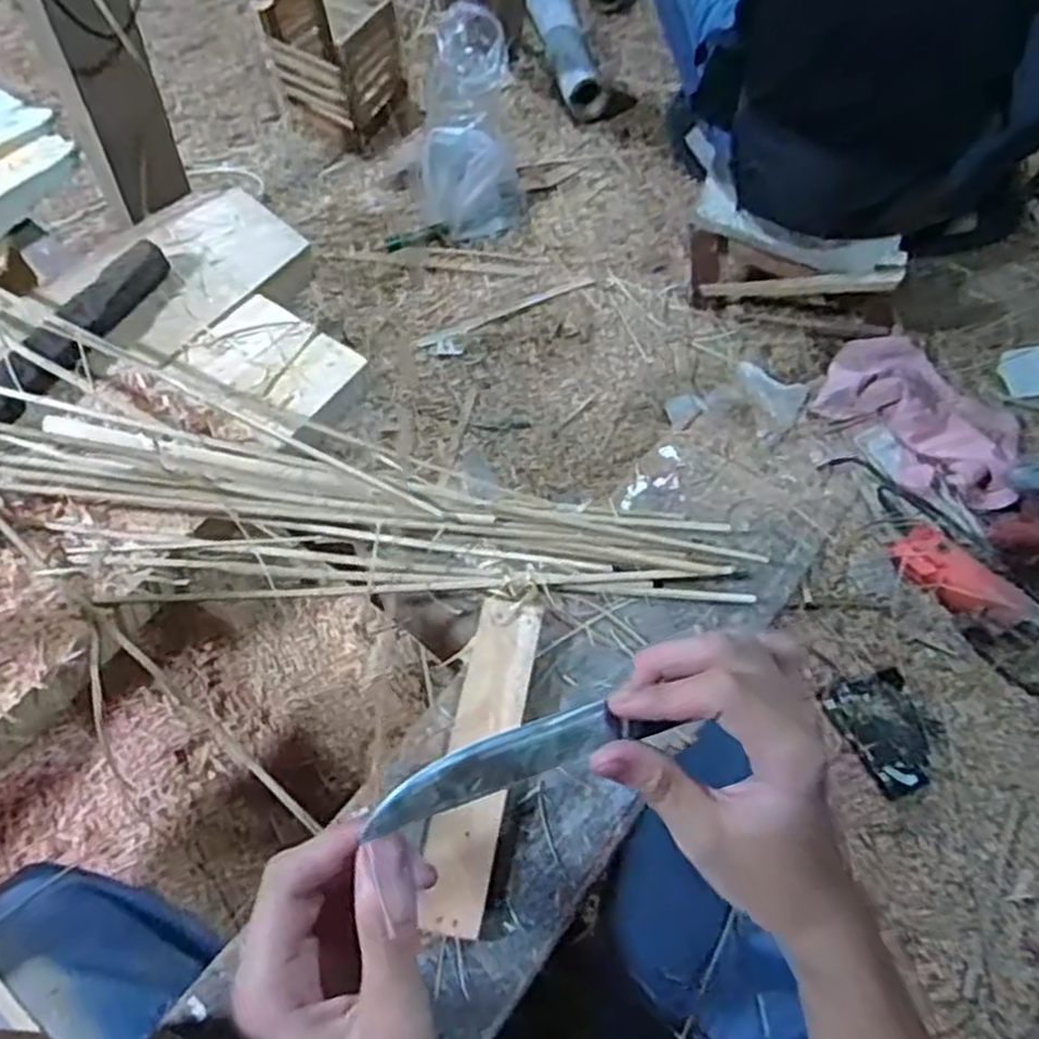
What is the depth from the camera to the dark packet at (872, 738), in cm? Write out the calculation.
Opposite edges: (855, 678), (913, 794)
Real size across the view ~ 16.4 cm
Apparent size = sqrt((913 - 855)**2 + (794 - 678)**2) = 130 px
Focal length ~ 820 px
Depth = focal length * real size / apparent size = 820 * 16.4 / 130 = 103.4 cm
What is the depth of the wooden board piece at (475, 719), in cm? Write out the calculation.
Opposite edges: (512, 601), (443, 937)
Real size across the view ~ 18.5 cm
Apparent size = sqrt((512 - 443)**2 + (937 - 601)**2) = 343 px
Depth = focal length * real size / apparent size = 820 * 18.5 / 343 = 44.2 cm
